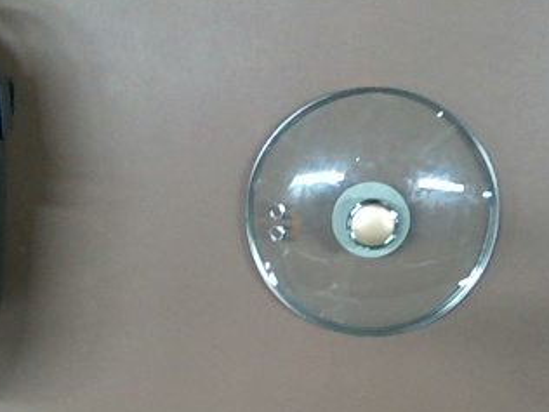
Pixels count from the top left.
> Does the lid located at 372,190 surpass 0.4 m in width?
no
